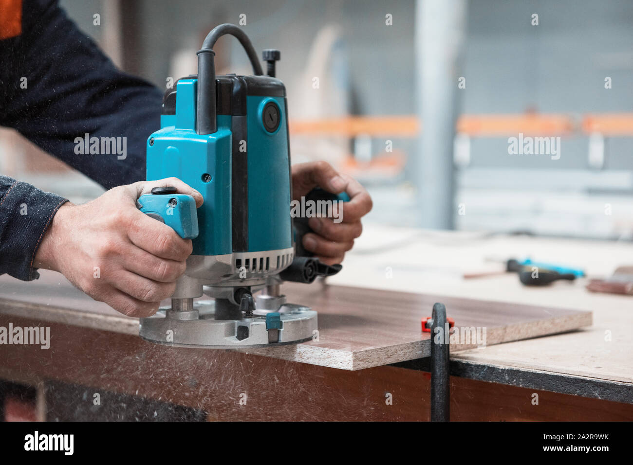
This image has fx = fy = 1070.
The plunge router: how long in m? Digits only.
0.300
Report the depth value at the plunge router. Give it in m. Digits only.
1.000
